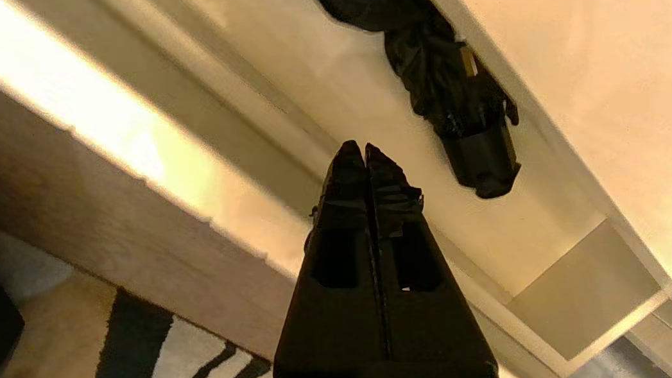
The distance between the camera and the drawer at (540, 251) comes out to 333 millimeters.
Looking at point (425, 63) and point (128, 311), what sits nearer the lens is point (425, 63).
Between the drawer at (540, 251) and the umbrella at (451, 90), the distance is 187 millimeters.
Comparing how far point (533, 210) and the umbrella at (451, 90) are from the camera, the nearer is the umbrella at (451, 90).
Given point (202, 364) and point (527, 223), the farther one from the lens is point (202, 364).
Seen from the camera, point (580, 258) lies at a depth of 331 millimeters.
